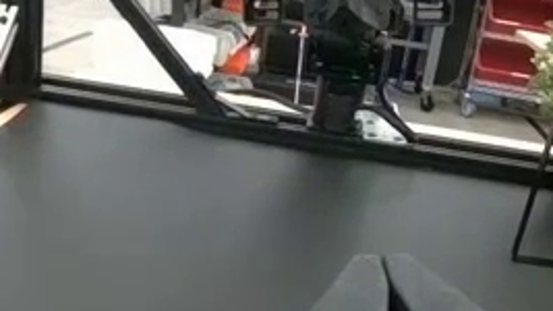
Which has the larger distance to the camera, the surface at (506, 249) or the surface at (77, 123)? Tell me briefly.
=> The surface at (77, 123), I'd say.
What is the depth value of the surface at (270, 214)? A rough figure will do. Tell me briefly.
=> 0.57 meters from the camera.
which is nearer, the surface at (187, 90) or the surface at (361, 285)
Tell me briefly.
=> The surface at (361, 285) is the nearer one.
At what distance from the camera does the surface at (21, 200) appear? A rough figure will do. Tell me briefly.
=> Roughly 0.54 meters from the viewpoint.
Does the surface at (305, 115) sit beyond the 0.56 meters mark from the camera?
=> Yes
